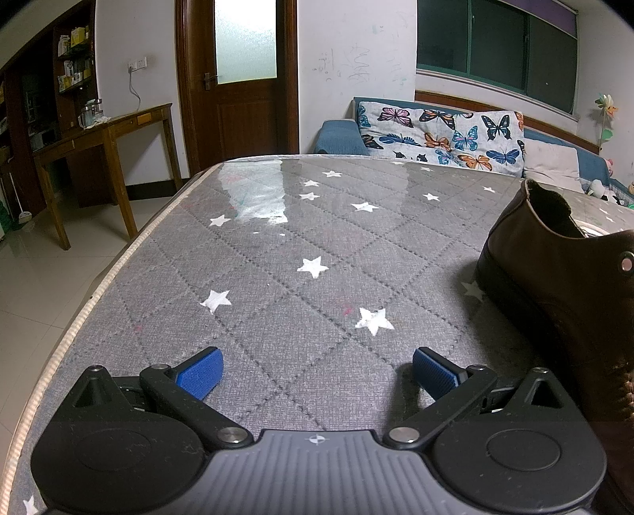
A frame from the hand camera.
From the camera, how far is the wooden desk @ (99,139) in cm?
About 108.3cm
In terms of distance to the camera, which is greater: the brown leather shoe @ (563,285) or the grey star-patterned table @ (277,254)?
The grey star-patterned table
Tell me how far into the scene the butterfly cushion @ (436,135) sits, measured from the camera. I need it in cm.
About 151.3cm
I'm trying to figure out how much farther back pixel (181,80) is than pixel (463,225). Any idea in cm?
About 128.9cm
